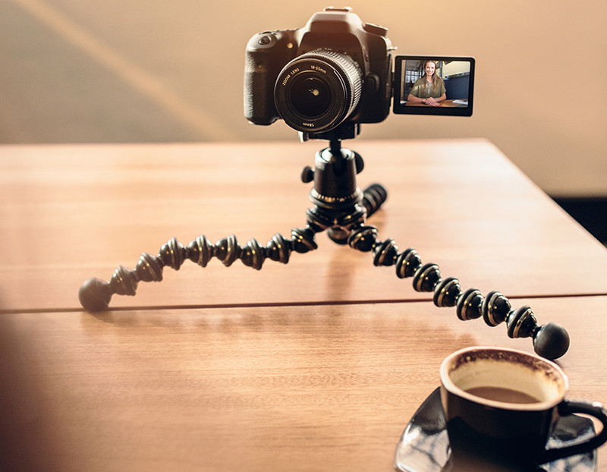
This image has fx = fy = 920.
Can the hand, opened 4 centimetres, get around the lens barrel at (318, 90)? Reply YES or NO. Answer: NO
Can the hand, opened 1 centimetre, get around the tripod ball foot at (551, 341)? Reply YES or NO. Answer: NO
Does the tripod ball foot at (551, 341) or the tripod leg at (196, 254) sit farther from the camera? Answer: the tripod leg
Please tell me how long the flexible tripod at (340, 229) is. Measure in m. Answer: 0.424 metres
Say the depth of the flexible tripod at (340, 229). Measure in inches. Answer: 33.7 inches
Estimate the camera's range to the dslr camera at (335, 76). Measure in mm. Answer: 749 millimetres
